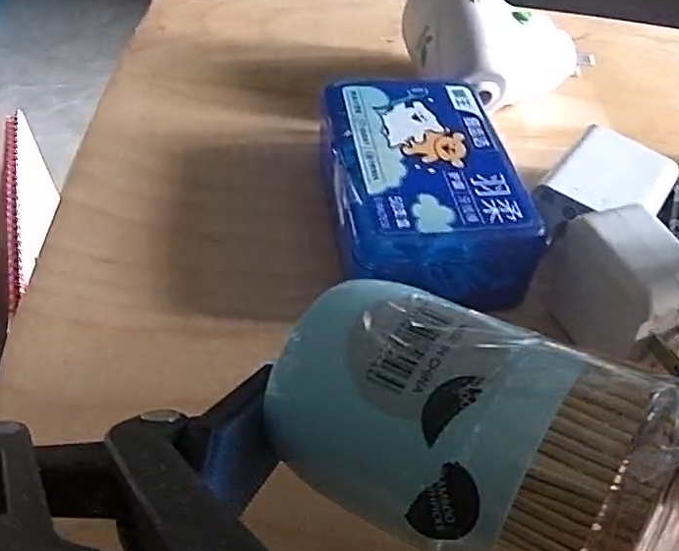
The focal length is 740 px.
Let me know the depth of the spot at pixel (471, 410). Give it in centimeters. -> 10.8 centimeters
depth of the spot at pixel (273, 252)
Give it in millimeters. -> 243 millimeters
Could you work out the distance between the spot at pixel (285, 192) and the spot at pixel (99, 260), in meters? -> 0.071 meters
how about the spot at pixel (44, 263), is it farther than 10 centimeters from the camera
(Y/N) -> Y
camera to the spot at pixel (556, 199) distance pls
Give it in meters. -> 0.233 meters
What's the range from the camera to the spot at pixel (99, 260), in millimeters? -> 238 millimeters
